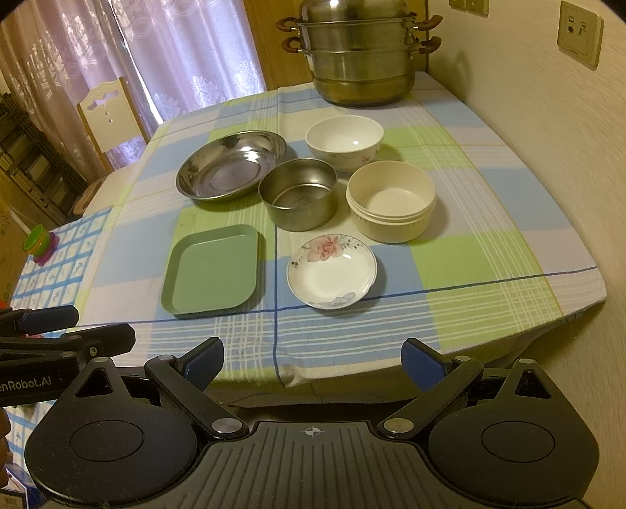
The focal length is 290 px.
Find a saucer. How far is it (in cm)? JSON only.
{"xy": [331, 273], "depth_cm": 35.5}
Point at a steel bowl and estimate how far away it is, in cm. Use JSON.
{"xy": [229, 166], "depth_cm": 53.0}
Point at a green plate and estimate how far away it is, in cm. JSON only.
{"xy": [211, 267], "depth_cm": 39.6}
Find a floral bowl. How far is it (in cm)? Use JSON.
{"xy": [346, 142], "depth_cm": 46.4}
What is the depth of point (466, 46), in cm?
46.5
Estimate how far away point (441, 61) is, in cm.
61.0
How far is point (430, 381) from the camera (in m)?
0.100
